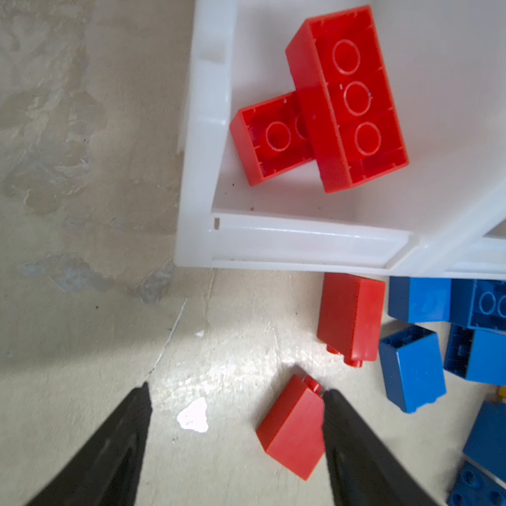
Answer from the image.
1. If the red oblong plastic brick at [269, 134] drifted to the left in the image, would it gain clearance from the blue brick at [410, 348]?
Yes.
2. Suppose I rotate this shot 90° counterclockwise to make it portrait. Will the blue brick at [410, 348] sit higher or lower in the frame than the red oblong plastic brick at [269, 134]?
Higher.
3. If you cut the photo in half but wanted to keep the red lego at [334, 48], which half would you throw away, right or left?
Left.
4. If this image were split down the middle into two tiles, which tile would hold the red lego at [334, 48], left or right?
Right.
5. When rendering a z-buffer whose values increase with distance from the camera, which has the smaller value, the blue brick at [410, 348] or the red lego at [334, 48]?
The red lego.
